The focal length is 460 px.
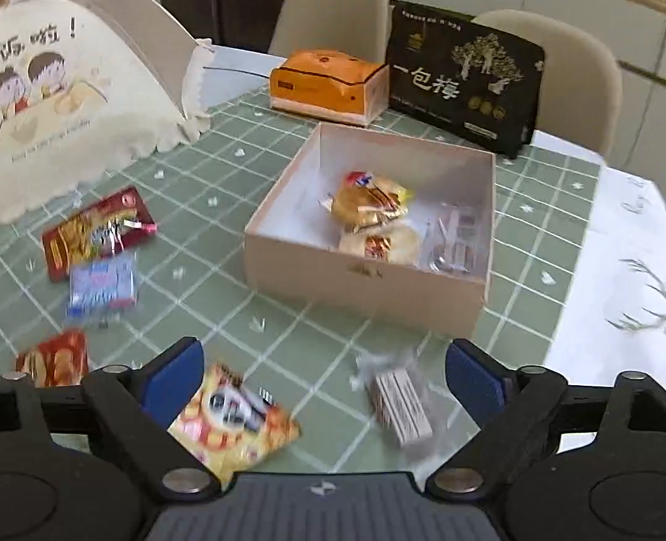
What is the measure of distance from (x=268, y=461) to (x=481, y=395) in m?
0.23

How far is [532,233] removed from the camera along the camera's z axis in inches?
18.43

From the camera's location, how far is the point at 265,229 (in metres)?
0.40

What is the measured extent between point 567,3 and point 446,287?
3.637 feet

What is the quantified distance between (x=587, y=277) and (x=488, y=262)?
0.16 metres

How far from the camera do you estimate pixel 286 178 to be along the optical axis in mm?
433

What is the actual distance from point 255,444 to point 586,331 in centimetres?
30.0

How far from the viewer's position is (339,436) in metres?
0.32

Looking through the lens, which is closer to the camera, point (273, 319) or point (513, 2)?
point (273, 319)

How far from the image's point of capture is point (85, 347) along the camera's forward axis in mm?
345

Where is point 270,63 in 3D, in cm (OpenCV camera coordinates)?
(-11.9, -39.4, 81.7)

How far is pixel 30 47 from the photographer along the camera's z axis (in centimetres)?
47.4

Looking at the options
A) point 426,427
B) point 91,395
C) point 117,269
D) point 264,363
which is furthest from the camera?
point 117,269

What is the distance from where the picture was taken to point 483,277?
34.4cm

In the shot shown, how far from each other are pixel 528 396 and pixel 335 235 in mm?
385

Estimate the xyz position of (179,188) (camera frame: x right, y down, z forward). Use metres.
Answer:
(-0.181, -0.095, 0.519)

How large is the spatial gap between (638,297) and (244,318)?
386mm

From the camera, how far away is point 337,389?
0.34 m

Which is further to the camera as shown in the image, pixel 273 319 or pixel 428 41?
pixel 428 41

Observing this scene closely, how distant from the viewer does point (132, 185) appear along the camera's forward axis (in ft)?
1.72

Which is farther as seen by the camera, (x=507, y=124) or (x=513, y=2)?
(x=513, y=2)

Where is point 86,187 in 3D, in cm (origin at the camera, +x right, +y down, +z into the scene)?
(-31.7, -10.2, 52.5)

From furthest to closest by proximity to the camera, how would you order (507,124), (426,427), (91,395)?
(507,124) > (426,427) > (91,395)
